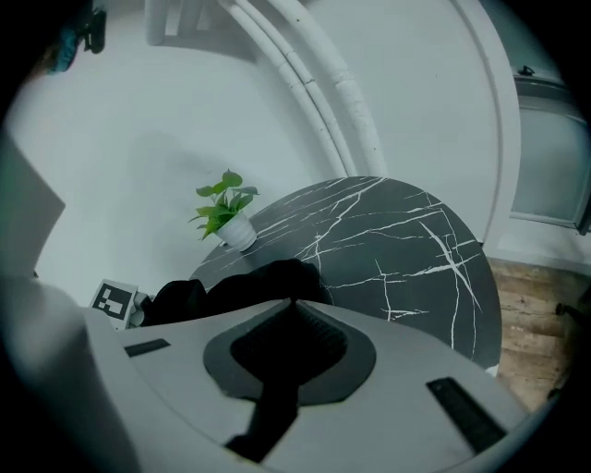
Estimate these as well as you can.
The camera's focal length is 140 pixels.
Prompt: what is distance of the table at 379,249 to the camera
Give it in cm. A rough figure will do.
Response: About 17 cm.

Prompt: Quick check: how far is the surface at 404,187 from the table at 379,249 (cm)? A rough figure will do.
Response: About 17 cm.

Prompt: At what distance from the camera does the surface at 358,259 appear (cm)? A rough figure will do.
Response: About 18 cm.

